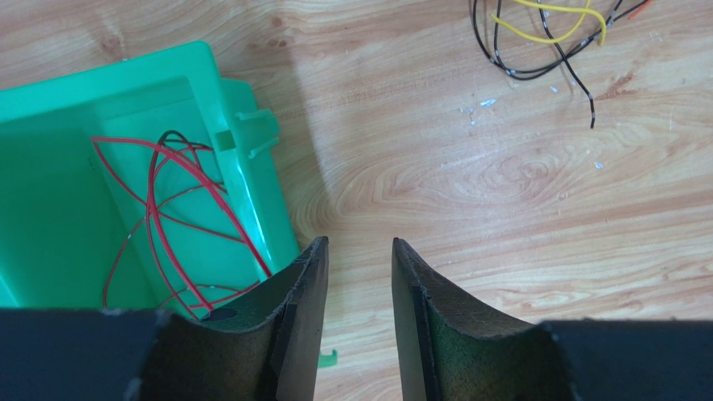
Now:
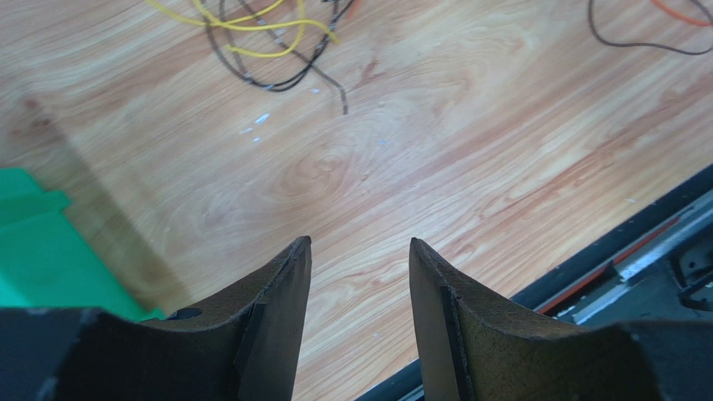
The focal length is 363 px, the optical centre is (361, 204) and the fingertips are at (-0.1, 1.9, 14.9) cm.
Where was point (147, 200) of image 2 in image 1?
[344, 150]
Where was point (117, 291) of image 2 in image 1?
[287, 227]
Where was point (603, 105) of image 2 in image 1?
out of view
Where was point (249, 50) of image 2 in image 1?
[511, 25]
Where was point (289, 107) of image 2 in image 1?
[520, 99]
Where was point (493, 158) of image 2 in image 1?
[708, 220]
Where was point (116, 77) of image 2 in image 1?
[363, 16]
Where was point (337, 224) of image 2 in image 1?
[514, 234]
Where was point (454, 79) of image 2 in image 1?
[708, 121]
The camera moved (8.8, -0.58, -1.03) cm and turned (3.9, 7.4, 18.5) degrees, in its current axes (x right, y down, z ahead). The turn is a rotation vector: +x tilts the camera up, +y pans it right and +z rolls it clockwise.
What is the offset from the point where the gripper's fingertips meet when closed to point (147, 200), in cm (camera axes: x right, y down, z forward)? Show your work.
Match in image 1: (344, 150)
Lens distortion: small
Corrected for the turn = (344, 150) rotated by (-3.9, -7.4, -18.5) degrees = (285, 190)
Parallax in x = 285 - 147 = 138 px
Pixels from centre = 285 - 361 = -76 px
Depth = (focal length · move right - pixels from centre · move ahead) / parallax = (363 · 8.8 - (-76) · (-1.03)) / 138 = (3194.4 - 78.28) / 138 = 3116.12 / 138 = 22.6 cm
Right of the camera = (x - centre x) · depth / focal length = (147 - 361) · 22.6 / 363 = -13.3 cm
Down from the camera = (y - centre y) · depth / focal length = (200 - 204) · 22.6 / 363 = -0.2 cm
Offset = (right, down, depth) - fingertips = (-13.3, -0.2, 22.6) - (-0.1, 1.9, 14.9) = (-13.2, -2.1, 7.7) cm
Is that point where the fingertips would close? no
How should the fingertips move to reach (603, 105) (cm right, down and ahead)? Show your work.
Match in image 1: out of view, so can't triangulate
Estimated depth ≈ 27.4 cm
Right of the camera ≈ 18.5 cm
Down from the camera ≈ -7.5 cm
Offset = (right, down, depth) - fingertips = (18.5, -7.5, 27.4) - (-0.1, 1.9, 14.9) = (18.6, -9.4, 12.5) cm
Is that point where the fingertips would close? no
